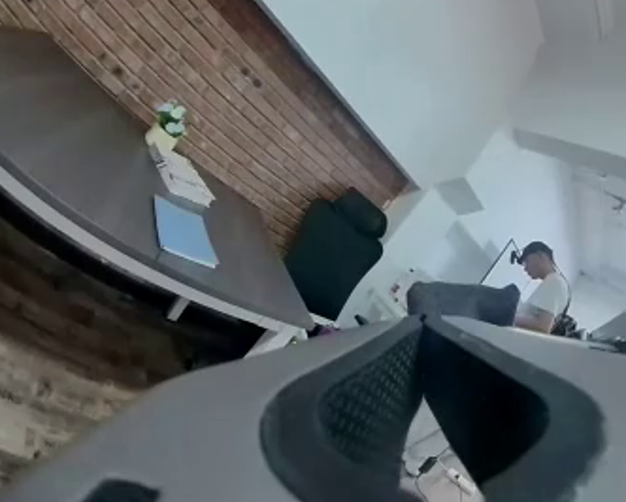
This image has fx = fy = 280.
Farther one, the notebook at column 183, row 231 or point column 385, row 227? I'd go with point column 385, row 227.
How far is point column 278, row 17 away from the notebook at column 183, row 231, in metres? approx 0.86 m
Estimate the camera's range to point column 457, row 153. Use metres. 1.51 m.
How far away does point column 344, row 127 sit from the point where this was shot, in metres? It's 1.40 m away.
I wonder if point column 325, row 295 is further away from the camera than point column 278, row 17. Yes.
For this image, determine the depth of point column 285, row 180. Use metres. It's roughly 1.45 m from the lens.
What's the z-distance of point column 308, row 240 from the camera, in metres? Somewhere near 1.49 m.
